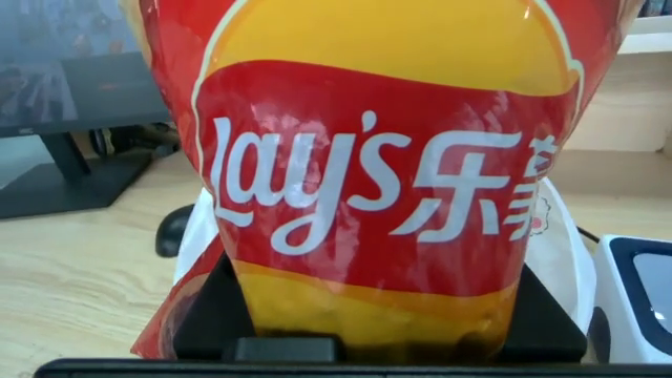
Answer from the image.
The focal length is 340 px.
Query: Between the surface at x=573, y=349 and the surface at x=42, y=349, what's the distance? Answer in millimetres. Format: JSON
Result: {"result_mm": 400}
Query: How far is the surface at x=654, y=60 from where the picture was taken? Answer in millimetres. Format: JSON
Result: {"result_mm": 422}
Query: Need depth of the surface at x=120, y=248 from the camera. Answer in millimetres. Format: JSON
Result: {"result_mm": 410}
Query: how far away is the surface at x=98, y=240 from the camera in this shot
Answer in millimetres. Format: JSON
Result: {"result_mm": 429}
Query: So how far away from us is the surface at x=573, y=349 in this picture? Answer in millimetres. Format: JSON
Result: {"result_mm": 65}
